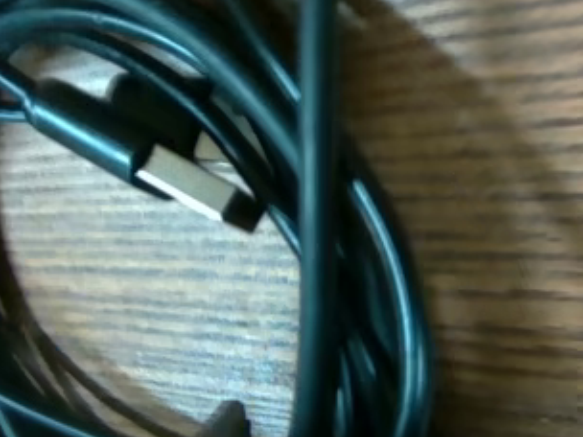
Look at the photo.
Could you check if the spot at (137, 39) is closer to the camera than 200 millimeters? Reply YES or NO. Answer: YES.
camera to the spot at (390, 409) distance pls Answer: Approx. 85 millimeters.
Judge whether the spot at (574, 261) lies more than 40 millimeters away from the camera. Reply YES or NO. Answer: YES.
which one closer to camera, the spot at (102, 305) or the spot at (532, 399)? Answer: The spot at (532, 399).
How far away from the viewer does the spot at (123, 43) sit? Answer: Approx. 98 millimeters.
